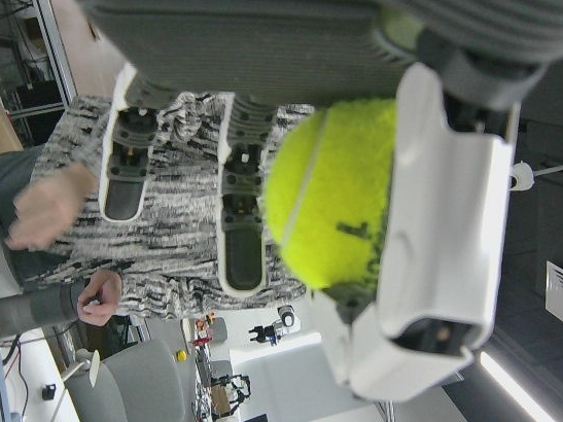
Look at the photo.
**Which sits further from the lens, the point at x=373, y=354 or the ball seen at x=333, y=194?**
The ball seen at x=333, y=194

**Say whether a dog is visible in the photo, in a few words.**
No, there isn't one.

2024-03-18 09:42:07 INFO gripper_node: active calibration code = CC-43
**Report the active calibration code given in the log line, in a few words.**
CC-43

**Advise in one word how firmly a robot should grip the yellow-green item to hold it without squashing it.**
Gently

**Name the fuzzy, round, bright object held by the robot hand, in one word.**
Ball

